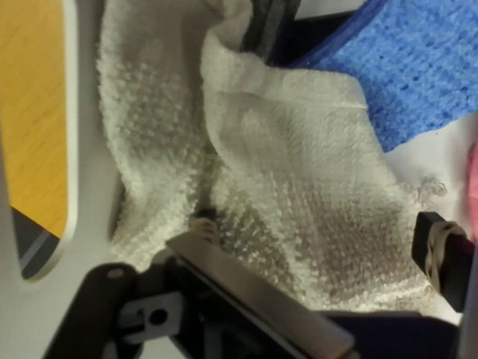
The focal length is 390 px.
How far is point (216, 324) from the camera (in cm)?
10.2
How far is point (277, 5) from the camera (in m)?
0.166
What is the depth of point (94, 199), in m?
0.152
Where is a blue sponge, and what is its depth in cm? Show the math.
Pixel: (427, 58)
Endpoints: (367, 1), (468, 113)
Size in pixels = √((468 − 367)² + (113 − 1)²) = 151 px
Physical size ≈ 6.4 cm
Depth = focal length × physical size / size in pixels = 390 × 6.4 / 151 = 16.5 cm
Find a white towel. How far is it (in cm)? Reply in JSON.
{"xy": [285, 152], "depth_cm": 16.0}
